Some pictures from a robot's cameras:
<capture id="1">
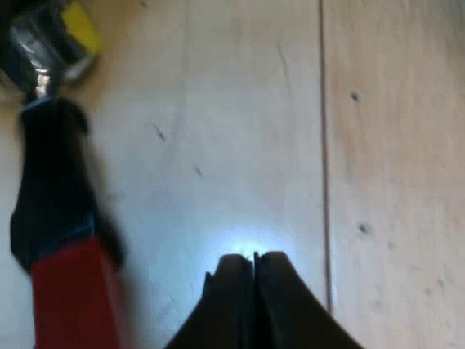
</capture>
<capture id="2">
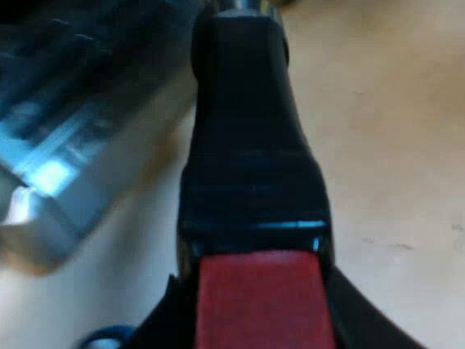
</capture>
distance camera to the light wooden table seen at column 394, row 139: 324 mm
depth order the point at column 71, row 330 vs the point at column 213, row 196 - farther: The point at column 71, row 330
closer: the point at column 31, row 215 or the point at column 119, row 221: The point at column 31, row 215
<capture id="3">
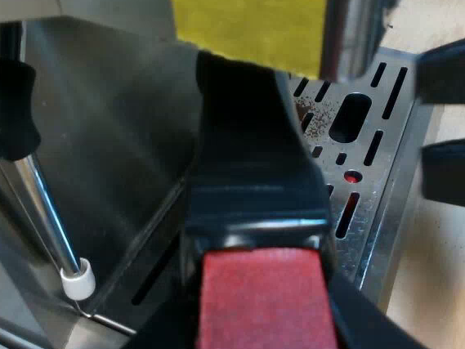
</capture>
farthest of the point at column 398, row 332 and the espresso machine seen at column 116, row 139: The espresso machine seen at column 116, row 139
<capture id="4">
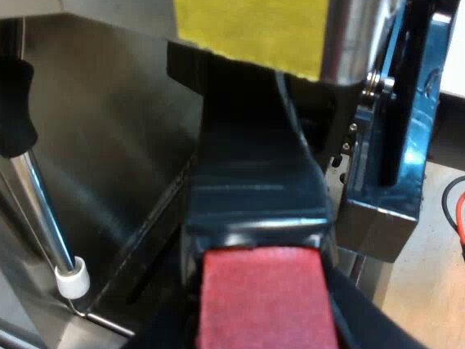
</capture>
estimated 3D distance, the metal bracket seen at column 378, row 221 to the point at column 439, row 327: 180 mm
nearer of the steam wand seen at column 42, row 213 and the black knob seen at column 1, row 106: The black knob
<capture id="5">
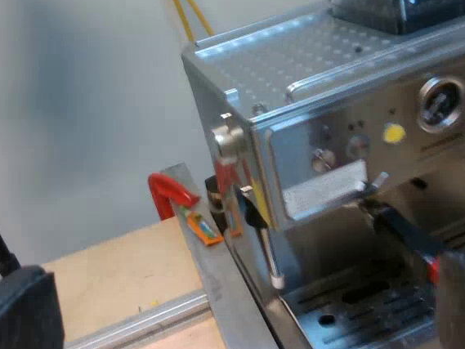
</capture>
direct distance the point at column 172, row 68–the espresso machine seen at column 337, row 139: 742 mm
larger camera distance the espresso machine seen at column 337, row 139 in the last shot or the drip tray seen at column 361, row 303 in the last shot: The drip tray
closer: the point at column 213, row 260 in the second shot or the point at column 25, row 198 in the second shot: The point at column 213, row 260 in the second shot
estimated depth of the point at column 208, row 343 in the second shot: 70 mm
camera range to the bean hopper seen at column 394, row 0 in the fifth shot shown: 419 mm
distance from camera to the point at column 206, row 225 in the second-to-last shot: 77 mm
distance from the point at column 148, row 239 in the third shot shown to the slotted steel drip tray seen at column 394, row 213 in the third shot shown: 140 mm
